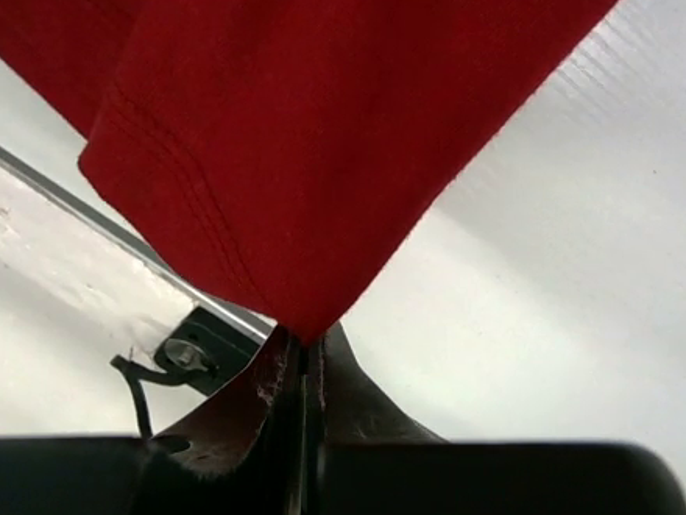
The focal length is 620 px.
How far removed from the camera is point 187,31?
0.618 ft

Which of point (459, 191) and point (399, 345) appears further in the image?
point (399, 345)

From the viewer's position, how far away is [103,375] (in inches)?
17.73

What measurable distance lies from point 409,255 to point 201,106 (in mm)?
108

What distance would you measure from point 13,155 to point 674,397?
0.329 m

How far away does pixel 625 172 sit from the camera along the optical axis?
0.664ft

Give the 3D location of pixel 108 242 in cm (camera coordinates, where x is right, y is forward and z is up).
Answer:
(-12.3, 31.9, 0.8)

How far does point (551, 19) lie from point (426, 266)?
0.393ft

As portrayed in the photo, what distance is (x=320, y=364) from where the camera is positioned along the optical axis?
10.7 cm

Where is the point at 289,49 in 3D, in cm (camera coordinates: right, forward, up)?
(-1.6, 18.7, 6.4)

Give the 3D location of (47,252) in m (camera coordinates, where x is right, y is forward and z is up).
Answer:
(-0.167, 0.343, 0.003)

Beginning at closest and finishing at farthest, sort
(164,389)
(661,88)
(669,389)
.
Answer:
(661,88) → (669,389) → (164,389)

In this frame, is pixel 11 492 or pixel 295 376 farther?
pixel 295 376

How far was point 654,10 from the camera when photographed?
0.541ft

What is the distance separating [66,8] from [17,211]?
0.161m

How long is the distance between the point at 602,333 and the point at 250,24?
0.612 ft

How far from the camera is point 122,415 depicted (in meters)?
0.496

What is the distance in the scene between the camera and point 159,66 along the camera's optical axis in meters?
0.195

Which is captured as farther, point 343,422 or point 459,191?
point 459,191

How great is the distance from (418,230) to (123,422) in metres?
0.360

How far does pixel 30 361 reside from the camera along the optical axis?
47.6 cm

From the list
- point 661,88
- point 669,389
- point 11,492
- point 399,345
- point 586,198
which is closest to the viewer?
point 11,492

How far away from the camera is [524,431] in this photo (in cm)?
33.1
